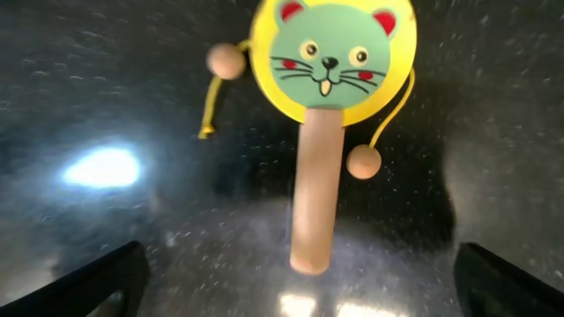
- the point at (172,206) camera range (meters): 0.124
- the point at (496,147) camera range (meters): 0.098
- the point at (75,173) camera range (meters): 0.128
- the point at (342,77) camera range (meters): 0.087
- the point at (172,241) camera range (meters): 0.129
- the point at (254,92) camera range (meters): 0.105
